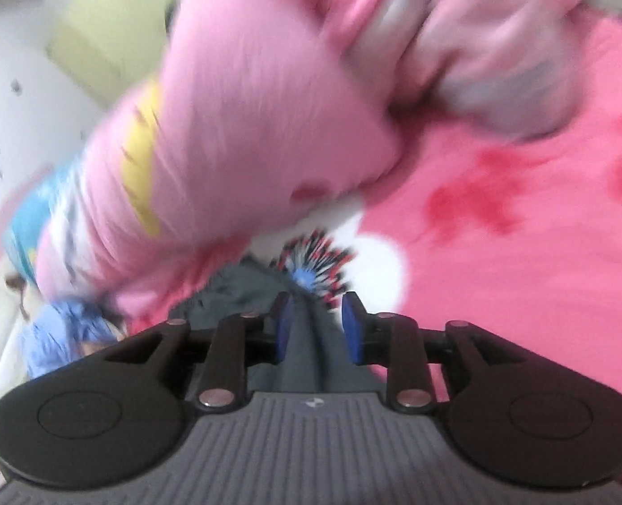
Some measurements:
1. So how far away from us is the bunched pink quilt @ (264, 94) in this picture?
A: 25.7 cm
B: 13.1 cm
A
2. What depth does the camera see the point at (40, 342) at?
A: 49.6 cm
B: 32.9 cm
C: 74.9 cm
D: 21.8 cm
A
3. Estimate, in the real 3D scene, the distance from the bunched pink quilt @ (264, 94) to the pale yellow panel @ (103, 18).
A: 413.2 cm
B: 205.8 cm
B
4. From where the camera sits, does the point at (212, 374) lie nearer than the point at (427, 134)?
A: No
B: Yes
B
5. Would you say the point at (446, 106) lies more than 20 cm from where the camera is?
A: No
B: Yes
B
